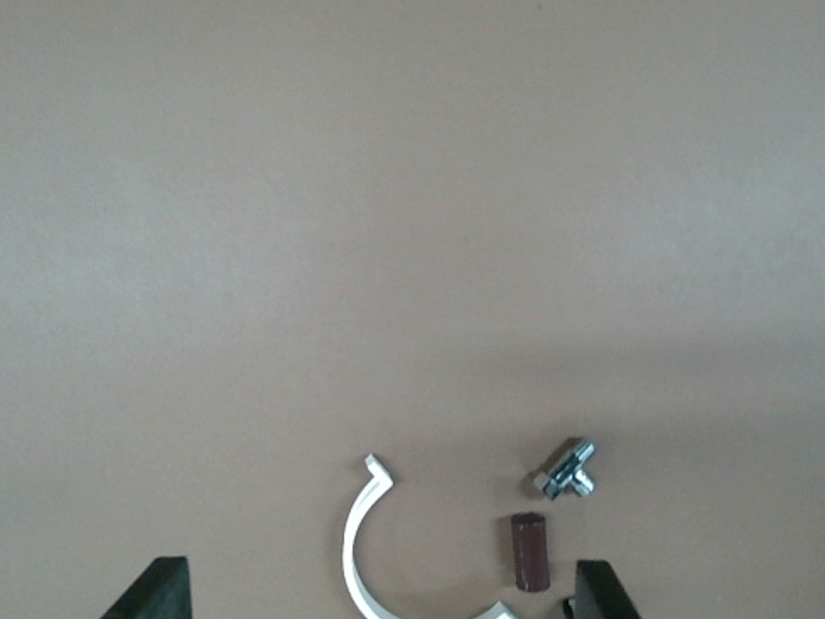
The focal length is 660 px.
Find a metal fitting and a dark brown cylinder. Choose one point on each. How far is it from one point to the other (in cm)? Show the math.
Metal fitting: pixel (562, 473), depth ≈ 55.3 cm
Dark brown cylinder: pixel (528, 527), depth ≈ 54.9 cm
Gap in the image plane ≈ 5.3 cm
Depth gap = 55.3 - 54.9 = 0.4 cm
Straight-line distance = √(gap in the image plane² + depth gap²) = √(5.3² + 0.4²) = 5.3 cm
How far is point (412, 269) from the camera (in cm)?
54.7
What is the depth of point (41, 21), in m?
0.507
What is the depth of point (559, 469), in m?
0.554
